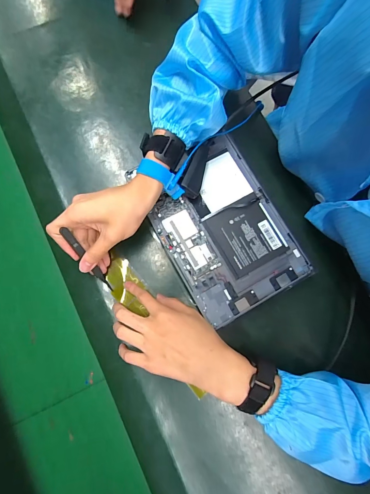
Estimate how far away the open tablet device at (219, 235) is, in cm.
39.5
